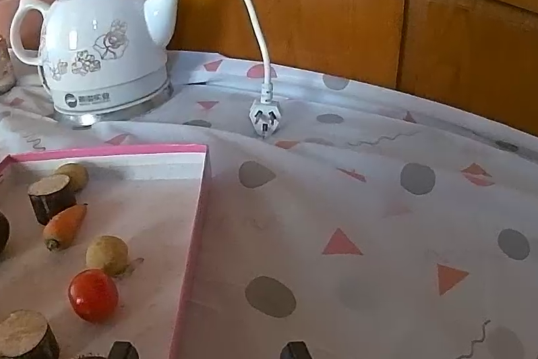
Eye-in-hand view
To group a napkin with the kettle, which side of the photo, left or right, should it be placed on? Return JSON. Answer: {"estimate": "left"}
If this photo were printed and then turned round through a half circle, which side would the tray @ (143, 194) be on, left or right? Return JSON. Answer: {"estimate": "right"}
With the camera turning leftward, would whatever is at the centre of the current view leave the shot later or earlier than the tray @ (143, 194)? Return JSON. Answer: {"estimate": "earlier"}
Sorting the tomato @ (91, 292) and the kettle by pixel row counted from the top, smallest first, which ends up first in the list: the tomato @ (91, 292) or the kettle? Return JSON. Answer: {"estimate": "the kettle"}
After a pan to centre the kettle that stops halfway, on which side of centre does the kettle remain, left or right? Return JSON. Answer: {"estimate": "left"}
